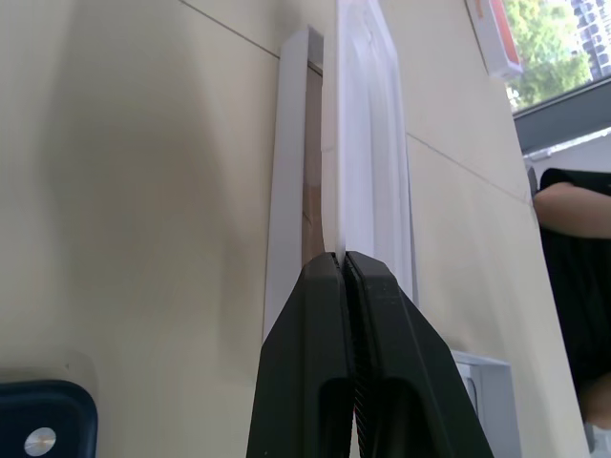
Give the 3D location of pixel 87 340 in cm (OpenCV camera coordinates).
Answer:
(-5.9, 3.0, 10.2)

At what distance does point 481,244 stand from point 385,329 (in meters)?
0.309

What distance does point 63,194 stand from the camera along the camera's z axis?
10.5 cm

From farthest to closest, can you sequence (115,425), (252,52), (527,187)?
(527,187) > (252,52) > (115,425)

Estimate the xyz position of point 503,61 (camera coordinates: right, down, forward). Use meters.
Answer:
(0.235, -0.203, 0.443)

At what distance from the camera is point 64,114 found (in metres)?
0.110

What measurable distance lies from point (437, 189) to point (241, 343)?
214 millimetres

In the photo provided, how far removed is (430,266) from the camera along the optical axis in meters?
0.256

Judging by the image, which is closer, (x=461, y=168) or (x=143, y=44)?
(x=143, y=44)

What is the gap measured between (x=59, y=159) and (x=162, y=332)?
5.9 cm

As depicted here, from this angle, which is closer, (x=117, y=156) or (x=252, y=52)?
(x=117, y=156)

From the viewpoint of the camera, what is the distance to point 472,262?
1.023ft

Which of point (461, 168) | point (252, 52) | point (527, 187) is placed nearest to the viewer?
point (252, 52)

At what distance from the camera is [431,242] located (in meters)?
0.264

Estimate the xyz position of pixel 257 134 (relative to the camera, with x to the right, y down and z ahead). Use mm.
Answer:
(-21, -43, 164)

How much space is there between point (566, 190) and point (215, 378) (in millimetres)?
871

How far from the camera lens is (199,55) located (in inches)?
6.00

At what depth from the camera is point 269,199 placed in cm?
16.2

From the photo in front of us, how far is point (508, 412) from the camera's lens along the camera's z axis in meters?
0.273

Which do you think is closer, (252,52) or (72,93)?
(72,93)

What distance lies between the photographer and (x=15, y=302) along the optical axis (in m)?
0.093

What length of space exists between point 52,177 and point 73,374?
5.4 cm

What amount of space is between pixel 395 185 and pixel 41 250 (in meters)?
0.152
